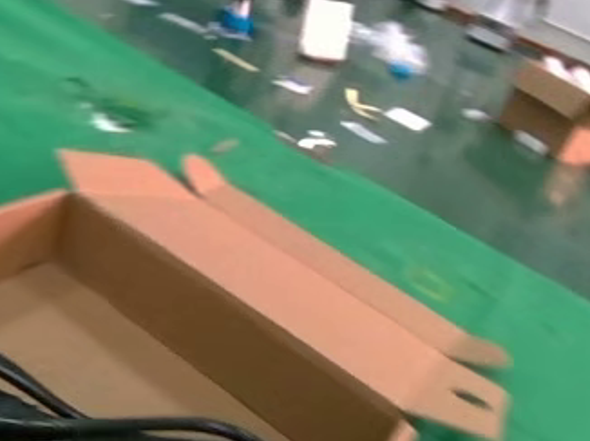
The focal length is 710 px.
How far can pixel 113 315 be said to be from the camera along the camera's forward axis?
0.425 meters

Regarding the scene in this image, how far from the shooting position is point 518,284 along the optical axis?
699mm

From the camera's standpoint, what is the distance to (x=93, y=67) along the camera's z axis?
766mm

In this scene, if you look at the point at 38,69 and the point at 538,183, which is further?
the point at 538,183

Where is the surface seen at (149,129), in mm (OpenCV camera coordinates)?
(-144, -90, 686)

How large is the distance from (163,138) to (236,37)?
352.9 centimetres

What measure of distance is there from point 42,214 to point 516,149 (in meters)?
4.019

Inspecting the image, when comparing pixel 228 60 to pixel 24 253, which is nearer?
pixel 24 253

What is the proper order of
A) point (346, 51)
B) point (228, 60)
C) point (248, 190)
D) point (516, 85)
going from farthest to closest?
1. point (346, 51)
2. point (516, 85)
3. point (228, 60)
4. point (248, 190)

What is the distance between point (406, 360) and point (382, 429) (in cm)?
9.1

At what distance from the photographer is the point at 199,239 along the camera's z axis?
47.0 centimetres

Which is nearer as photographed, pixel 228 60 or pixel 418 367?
pixel 418 367

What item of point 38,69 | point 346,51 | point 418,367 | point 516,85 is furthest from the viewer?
point 346,51

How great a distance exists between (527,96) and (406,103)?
70.8 centimetres

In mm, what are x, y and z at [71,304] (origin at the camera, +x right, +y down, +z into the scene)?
(-134, 51, 418)

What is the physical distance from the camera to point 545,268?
283.3cm

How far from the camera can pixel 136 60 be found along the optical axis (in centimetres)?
83.4

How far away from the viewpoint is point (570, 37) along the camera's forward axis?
652.2 cm

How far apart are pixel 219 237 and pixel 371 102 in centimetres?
353.0

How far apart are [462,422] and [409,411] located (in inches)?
1.60

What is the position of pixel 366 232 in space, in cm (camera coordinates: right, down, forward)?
(6.5, 1.0, 67.2)

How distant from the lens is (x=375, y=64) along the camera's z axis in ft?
15.483

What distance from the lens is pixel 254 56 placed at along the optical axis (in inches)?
152.13
